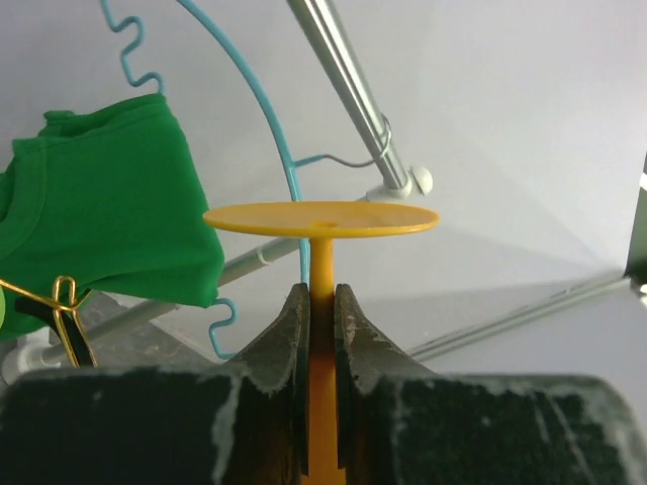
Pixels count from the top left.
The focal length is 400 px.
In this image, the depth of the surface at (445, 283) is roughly 850 mm.
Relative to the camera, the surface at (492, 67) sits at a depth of 517 mm.
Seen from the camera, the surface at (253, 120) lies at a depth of 524 mm.
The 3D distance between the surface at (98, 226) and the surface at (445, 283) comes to 701 mm.
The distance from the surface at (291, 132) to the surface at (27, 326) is 369 mm.
